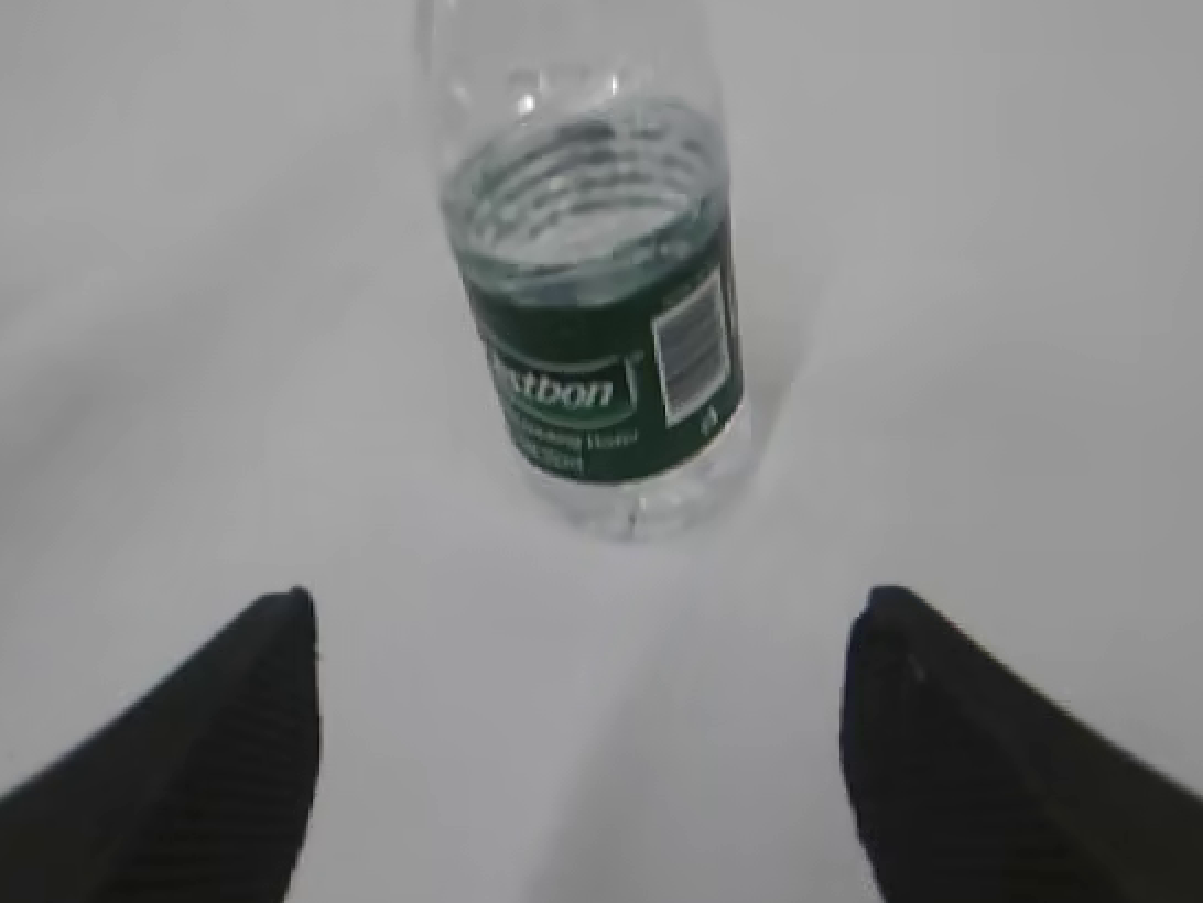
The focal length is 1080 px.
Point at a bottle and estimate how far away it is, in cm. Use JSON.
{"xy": [569, 86], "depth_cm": 18.8}
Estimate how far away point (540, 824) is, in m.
0.210
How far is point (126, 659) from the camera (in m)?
0.261
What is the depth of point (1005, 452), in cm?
25.6
